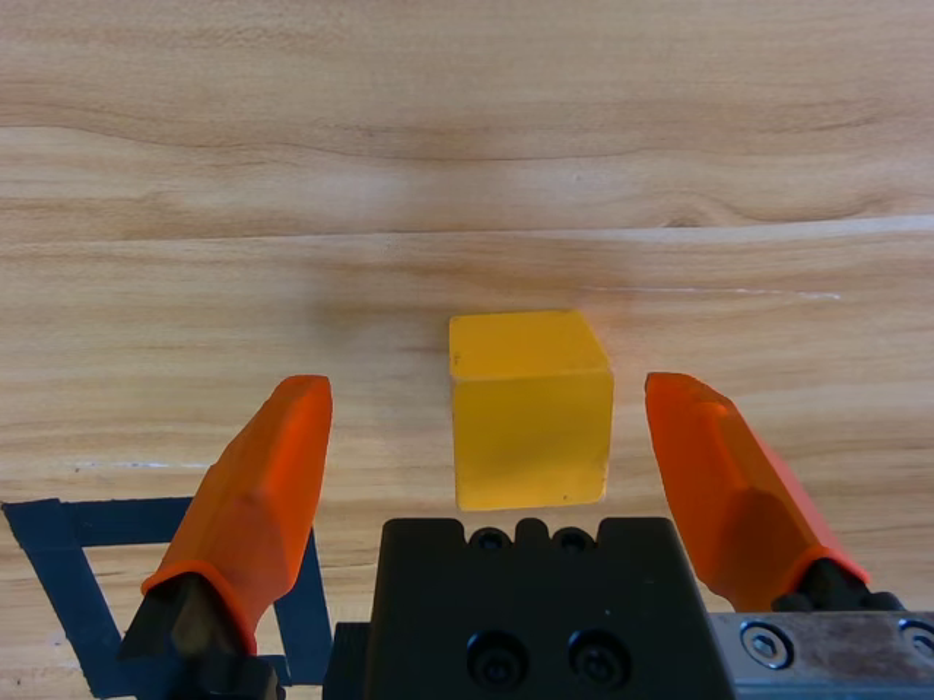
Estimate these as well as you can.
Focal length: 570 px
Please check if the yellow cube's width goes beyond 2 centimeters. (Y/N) Y
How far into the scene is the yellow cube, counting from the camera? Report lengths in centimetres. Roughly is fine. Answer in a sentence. From where the picture was taken, the yellow cube is about 13 centimeters away.
